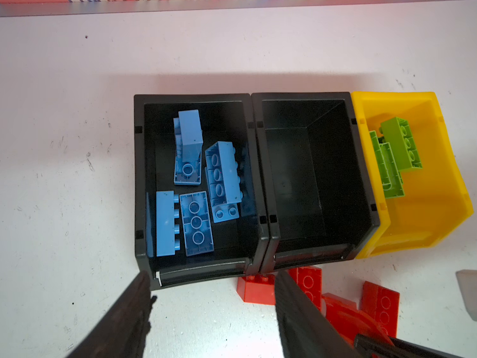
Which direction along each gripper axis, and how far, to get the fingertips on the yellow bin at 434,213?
287mm right, 90mm down, 155mm forward
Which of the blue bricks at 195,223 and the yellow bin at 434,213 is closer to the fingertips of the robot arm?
the blue bricks
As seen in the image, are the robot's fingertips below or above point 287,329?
above
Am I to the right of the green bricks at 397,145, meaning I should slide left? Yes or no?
no
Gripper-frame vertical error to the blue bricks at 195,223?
82mm down
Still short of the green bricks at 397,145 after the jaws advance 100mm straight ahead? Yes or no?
yes
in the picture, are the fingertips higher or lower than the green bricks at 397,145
lower
